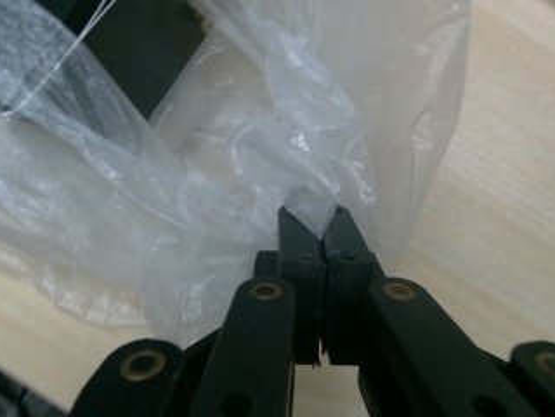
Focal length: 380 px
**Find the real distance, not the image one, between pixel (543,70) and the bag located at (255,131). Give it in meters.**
0.100 m

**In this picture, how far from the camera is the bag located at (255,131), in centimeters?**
10.6 cm

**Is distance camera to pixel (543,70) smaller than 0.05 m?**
no

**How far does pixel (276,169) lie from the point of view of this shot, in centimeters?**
10.5 cm

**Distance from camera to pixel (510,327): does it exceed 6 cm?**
yes

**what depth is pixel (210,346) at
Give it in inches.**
2.6 in

